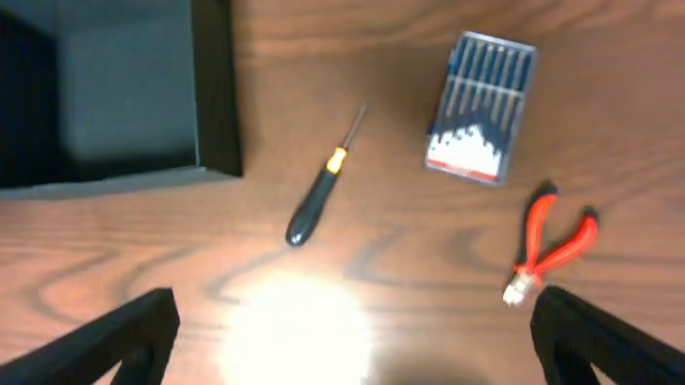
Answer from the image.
distance pixel x=370, y=44 and the small screwdriver located at x=321, y=181
Measure in inches. It may not be in the frame, in which case answer "none".

6

I'd like the distance from the camera to the bit set case. Measure in inches. It may not be in the frame, in which case answer "none".

13

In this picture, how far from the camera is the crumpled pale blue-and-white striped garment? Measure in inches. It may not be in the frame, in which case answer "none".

none

Report the depth value at pixel x=637, y=305. Measure in inches.

12

Tell me the distance from the camera to pixel x=659, y=116. Measure in inches.

12

Do you see a strong light glare anywhere? Return a boolean.

true

